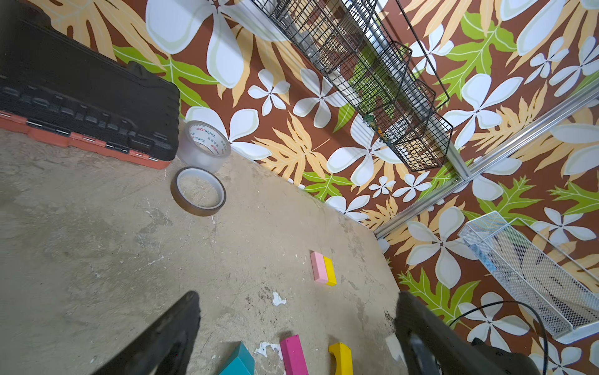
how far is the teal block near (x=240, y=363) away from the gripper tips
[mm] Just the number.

214

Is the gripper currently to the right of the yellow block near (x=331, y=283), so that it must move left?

No.

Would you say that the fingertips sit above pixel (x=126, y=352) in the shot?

Yes.

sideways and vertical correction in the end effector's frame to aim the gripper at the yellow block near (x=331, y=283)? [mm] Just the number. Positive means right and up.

80, -309

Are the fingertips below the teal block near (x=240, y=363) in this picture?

No.

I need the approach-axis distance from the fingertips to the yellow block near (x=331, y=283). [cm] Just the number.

26.9

